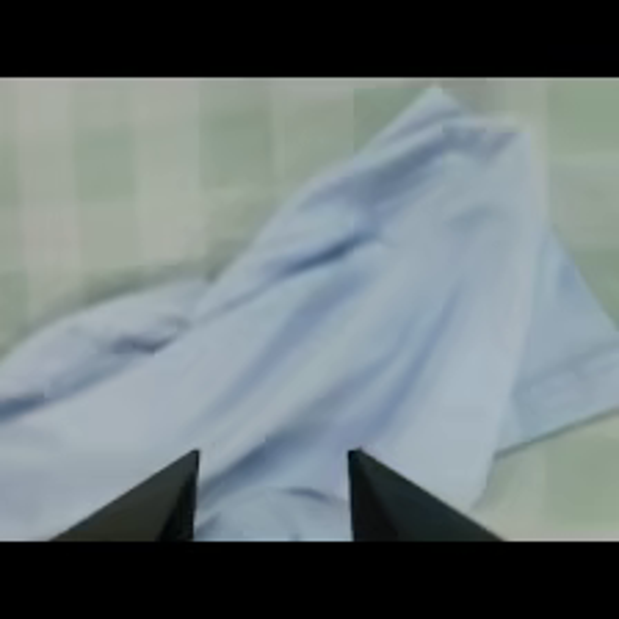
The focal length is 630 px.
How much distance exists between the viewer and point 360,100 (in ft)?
0.918

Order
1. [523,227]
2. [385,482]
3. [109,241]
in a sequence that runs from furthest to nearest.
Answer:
[109,241] → [523,227] → [385,482]

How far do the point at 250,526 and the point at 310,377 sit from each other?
8.4 centimetres

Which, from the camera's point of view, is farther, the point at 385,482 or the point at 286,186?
the point at 286,186

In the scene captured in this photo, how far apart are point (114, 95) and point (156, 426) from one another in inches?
6.96

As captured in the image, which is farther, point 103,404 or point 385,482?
point 103,404

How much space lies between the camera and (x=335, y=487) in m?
0.301

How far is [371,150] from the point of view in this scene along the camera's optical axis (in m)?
0.278

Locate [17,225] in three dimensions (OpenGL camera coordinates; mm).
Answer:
(-144, 69, -366)

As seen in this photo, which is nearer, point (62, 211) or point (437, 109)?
point (437, 109)

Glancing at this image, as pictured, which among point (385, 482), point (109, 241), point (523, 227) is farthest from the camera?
point (109, 241)

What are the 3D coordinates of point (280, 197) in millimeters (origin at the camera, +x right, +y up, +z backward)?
(6, 69, -298)

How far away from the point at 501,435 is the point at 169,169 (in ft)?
0.666

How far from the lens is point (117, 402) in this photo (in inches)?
13.49

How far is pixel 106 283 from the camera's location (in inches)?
13.44

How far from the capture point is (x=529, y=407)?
259 millimetres

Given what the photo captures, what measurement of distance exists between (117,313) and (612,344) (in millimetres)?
233

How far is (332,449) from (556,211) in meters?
0.140

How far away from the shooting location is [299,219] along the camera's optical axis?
294mm

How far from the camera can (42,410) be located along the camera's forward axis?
1.196 feet

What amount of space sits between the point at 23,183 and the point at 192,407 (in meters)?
0.164

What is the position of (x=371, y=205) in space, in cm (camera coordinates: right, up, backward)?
(4.6, 6.2, -28.1)

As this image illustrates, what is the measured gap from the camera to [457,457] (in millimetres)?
273
